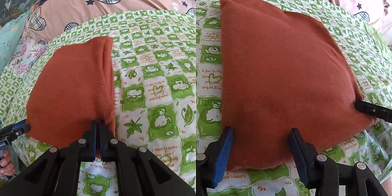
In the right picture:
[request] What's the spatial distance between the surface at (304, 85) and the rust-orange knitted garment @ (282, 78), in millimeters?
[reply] About 28 mm
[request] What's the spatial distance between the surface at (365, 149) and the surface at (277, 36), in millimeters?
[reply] About 226 mm
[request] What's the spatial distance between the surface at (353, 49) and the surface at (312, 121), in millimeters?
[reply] About 400 mm
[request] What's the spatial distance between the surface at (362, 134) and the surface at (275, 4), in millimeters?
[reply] About 408 mm
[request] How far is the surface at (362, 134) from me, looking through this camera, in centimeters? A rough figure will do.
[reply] About 22 cm
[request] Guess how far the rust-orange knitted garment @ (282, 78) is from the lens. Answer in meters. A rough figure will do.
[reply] About 0.15 m
